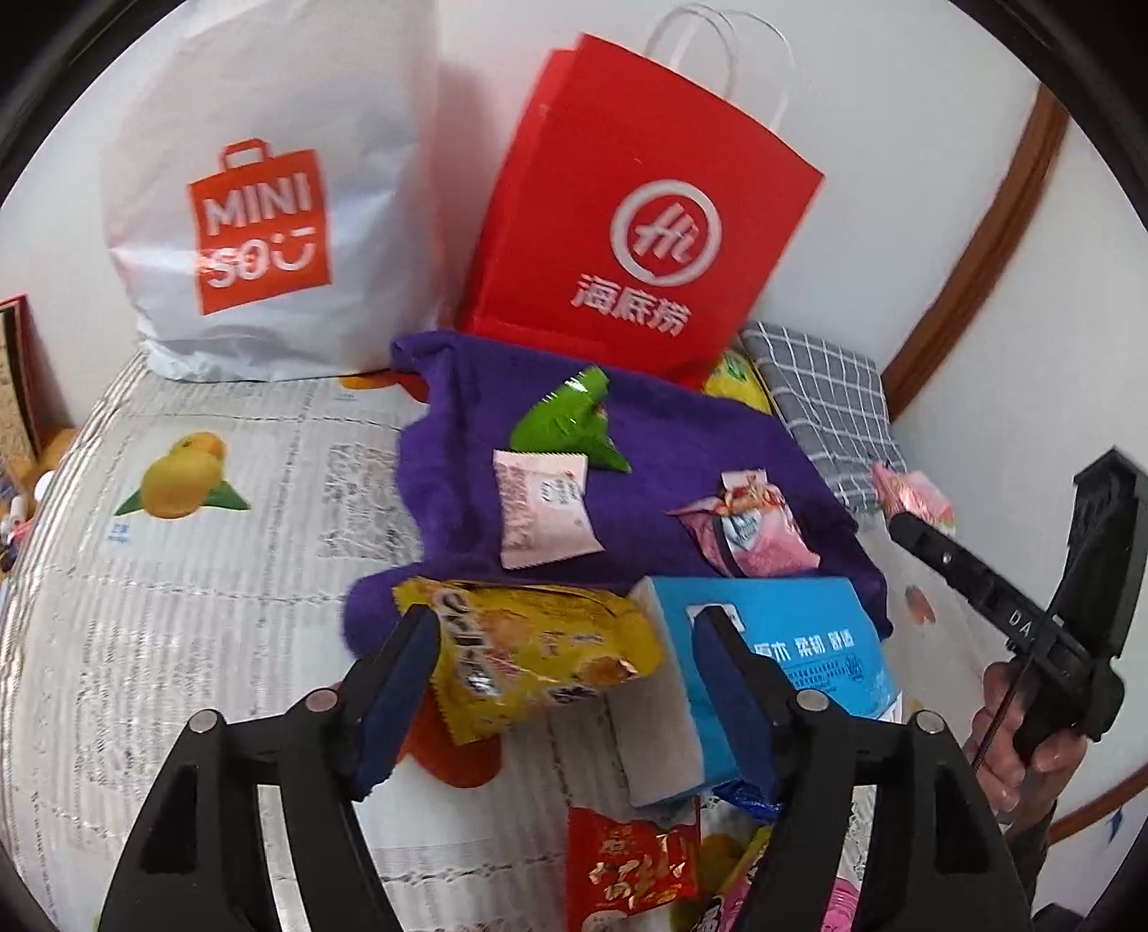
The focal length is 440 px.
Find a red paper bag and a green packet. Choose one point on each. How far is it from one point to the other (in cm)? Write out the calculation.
Red paper bag: pixel (643, 215), depth ≈ 25.6 cm
Green packet: pixel (567, 422), depth ≈ 26.0 cm
Difference in the image plane ≈ 16.0 cm
Depth difference = 26.0 − 25.6 = 0.4 cm
Total distance = √(difference in the image plane² + depth difference²) = √(16.0² + 0.4²) = 16.0 cm
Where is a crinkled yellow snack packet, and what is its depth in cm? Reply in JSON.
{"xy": [520, 649], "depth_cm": 12.8}
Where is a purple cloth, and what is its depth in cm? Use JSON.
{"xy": [679, 438], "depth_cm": 36.7}
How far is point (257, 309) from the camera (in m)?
0.197
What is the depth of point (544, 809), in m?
0.145
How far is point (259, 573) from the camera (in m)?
0.165
